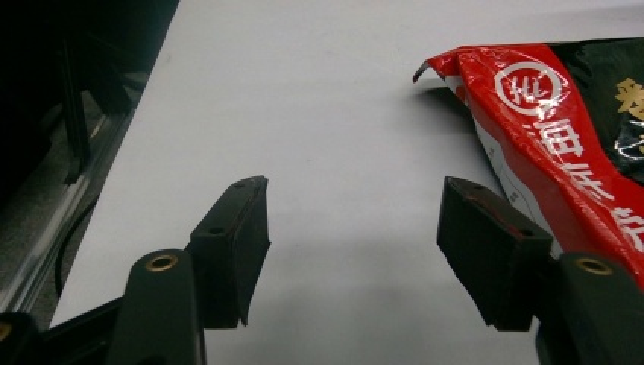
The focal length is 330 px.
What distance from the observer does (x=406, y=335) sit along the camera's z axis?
4.15 inches

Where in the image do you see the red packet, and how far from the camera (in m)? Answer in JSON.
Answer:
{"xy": [549, 128], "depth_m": 0.125}

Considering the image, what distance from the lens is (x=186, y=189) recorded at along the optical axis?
14.7 centimetres

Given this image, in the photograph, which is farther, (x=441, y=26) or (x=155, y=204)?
(x=441, y=26)

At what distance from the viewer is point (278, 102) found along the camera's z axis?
0.186m

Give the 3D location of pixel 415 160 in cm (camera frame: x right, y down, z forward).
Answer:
(4.4, -1.0, 15.4)

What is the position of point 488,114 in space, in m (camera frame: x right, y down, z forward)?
(0.066, -0.026, 0.129)

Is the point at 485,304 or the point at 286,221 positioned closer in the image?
the point at 485,304

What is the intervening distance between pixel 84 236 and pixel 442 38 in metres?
0.235

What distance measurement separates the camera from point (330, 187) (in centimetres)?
14.5

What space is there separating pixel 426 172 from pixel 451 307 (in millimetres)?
61

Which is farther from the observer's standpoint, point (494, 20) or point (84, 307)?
point (494, 20)

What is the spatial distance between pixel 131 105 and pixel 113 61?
0.171m

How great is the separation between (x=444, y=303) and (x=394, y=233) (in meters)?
0.031

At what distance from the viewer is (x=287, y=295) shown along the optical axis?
115 mm

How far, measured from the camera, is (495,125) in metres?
0.125

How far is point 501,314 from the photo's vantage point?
6.9 centimetres

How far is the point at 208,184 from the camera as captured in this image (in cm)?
14.9
